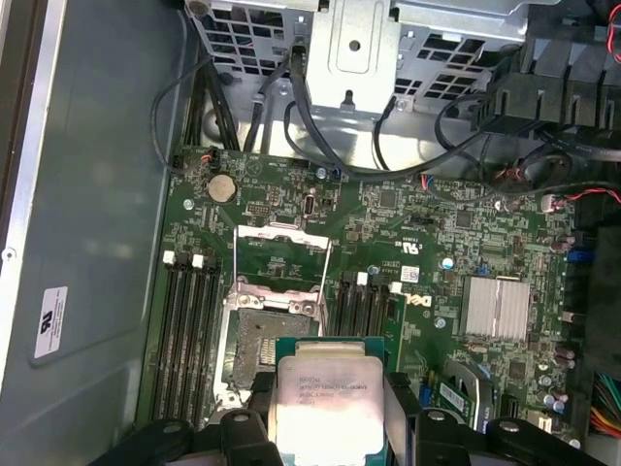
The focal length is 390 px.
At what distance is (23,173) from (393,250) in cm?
22.4

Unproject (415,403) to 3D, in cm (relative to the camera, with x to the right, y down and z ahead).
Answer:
(3.5, 5.3, 12.3)

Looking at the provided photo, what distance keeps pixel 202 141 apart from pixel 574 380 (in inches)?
12.93

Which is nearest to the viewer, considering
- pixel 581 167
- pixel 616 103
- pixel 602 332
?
pixel 616 103

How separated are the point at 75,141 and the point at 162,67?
0.113 meters

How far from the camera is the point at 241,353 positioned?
27.6 cm

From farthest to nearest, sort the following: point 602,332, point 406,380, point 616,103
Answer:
1. point 602,332
2. point 616,103
3. point 406,380

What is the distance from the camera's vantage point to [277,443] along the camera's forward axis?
15.1cm

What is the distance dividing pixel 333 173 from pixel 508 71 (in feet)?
0.411

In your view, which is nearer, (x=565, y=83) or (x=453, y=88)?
(x=565, y=83)

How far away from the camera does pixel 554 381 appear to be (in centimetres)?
28.1

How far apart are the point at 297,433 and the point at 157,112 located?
21.1cm

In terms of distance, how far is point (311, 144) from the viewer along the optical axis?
0.302 metres

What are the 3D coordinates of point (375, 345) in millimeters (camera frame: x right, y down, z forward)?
(29, 46, 165)

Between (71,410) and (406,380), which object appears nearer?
(406,380)

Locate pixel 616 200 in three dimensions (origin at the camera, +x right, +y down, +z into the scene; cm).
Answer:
(20.9, -2.5, 25.8)

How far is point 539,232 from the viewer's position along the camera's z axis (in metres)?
0.285

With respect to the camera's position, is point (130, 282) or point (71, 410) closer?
point (71, 410)

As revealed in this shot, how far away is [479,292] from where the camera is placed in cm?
27.5

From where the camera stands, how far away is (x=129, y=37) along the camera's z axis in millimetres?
200

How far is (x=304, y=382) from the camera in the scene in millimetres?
155

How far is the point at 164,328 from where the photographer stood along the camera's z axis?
27.6 cm

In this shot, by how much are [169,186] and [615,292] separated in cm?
31.0
